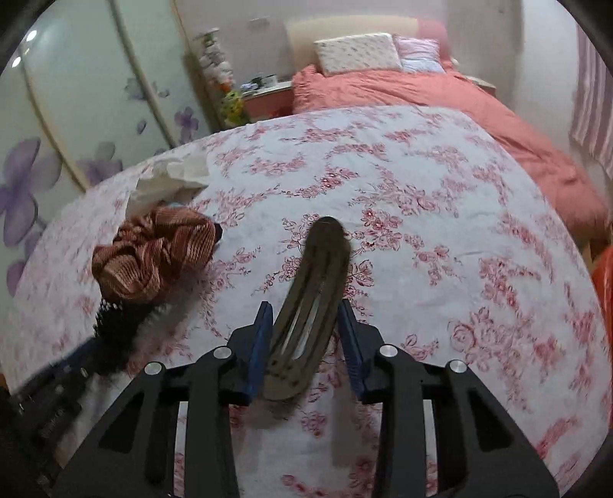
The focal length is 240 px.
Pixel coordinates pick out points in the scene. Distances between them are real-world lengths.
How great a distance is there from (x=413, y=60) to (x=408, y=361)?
2.256 meters

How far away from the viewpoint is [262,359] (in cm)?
8.5

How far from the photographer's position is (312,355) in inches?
4.51

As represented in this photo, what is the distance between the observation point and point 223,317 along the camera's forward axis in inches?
5.53

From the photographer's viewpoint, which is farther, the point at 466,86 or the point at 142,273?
the point at 466,86

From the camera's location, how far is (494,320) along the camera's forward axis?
10.4 centimetres

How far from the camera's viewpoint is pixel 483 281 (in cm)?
12.1

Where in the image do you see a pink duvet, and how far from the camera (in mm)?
(421, 91), 1088 mm

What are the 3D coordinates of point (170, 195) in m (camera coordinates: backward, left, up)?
(-0.233, 0.154, 0.060)

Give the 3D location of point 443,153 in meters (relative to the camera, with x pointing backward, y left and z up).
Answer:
(-0.210, -0.149, 0.104)

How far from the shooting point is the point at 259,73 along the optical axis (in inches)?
66.49

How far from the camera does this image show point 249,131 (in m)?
0.317

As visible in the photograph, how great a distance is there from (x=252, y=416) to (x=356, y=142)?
26.5cm

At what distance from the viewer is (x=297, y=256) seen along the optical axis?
0.525 feet

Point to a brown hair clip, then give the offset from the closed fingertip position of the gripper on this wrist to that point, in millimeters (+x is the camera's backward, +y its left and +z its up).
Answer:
[317,276], offset (-12, -6, 20)

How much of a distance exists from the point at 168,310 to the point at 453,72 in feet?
7.938

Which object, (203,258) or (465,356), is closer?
(465,356)

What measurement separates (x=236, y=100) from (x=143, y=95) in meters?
0.930

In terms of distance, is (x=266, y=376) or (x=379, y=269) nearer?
(x=266, y=376)

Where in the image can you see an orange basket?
(603, 283)
